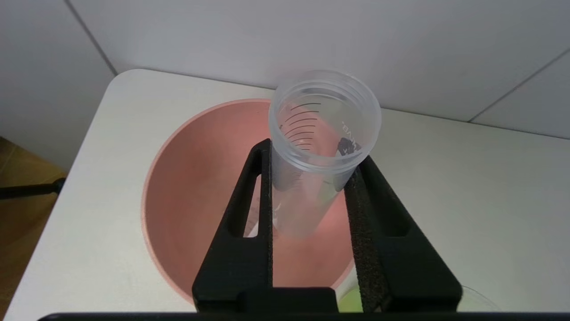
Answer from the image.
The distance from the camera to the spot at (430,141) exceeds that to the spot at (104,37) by 45 millimeters.
